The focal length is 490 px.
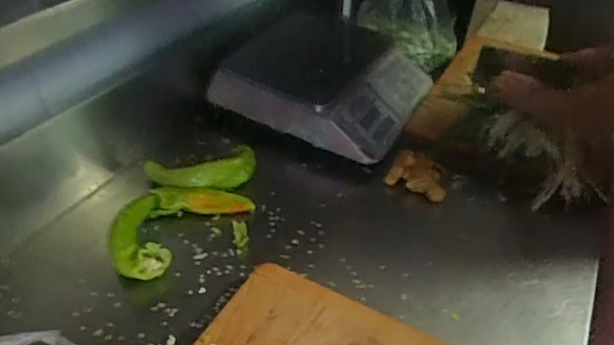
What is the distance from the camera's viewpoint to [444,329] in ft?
2.089

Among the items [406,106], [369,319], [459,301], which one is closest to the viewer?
[369,319]

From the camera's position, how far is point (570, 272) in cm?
73.7

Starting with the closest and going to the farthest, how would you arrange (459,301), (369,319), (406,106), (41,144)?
(369,319), (459,301), (41,144), (406,106)

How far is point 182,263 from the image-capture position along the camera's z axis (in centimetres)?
67.9

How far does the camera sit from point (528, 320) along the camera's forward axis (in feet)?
2.116

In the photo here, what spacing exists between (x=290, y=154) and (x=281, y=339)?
0.371 metres

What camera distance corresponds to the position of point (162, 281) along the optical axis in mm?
676

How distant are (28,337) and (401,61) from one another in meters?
0.789

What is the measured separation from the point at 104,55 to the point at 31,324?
495 mm

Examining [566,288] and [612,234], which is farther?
[612,234]

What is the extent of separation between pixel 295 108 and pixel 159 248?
335 mm

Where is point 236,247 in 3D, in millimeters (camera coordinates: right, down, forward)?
(-101, 107, 707)

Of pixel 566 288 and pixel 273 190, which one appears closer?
pixel 566 288

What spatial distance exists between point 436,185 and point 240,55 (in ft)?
1.300

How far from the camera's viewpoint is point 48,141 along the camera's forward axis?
0.883 meters

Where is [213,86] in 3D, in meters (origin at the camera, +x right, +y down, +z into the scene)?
(-0.176, -0.162, 0.933)

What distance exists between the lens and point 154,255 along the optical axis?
653 millimetres

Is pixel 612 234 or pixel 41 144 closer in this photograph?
pixel 612 234

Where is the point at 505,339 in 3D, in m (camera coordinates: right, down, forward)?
(0.251, 0.212, 0.627)

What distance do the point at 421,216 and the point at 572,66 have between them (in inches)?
16.00

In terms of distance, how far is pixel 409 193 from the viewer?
0.835 metres

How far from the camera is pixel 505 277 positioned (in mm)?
706
